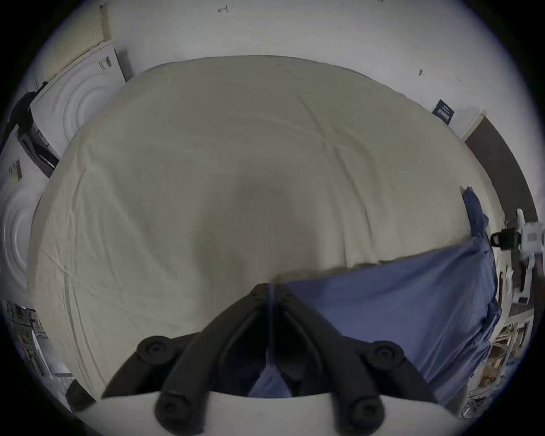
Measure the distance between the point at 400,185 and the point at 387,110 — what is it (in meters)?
0.284

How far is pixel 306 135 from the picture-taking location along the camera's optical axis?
185 millimetres

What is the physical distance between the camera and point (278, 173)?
0.155 m

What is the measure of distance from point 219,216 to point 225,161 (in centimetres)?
6.3

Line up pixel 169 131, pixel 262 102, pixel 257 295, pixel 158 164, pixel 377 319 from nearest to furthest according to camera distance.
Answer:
pixel 257 295 → pixel 377 319 → pixel 158 164 → pixel 169 131 → pixel 262 102

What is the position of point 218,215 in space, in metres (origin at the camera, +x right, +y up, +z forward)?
(-0.047, 0.003, 0.134)

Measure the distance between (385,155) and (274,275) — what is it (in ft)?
0.749

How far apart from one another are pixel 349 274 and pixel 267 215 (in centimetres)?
8.9

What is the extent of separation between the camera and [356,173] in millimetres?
165

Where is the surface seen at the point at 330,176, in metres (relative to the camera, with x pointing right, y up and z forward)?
(0.061, 0.045, 0.160)

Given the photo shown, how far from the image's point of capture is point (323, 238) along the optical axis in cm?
13.2

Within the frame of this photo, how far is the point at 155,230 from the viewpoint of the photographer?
12.4cm

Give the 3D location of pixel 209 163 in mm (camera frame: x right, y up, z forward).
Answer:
(-67, 59, 156)

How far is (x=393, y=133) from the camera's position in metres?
0.227

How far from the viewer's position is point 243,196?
0.468ft

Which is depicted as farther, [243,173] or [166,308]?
[243,173]

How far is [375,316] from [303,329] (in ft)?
0.341

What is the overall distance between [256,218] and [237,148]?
88 millimetres

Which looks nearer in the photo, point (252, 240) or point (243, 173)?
point (252, 240)

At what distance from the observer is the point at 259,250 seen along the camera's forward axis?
0.125 meters

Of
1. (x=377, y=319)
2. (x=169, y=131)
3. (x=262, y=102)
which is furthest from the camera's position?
(x=262, y=102)

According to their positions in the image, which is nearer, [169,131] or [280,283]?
[280,283]

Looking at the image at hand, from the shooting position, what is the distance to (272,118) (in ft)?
0.643
